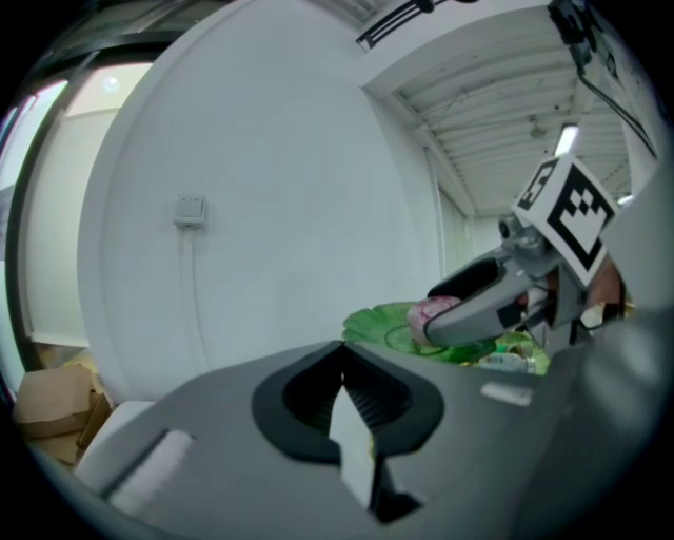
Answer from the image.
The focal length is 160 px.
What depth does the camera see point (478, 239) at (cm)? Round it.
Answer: 407 cm
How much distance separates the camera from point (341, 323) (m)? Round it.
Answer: 0.65 m
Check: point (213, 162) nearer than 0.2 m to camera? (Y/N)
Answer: N
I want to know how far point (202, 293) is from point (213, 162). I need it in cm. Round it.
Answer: 39 cm
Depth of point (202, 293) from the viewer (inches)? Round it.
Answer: 14 in
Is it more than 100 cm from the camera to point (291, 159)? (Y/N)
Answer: N
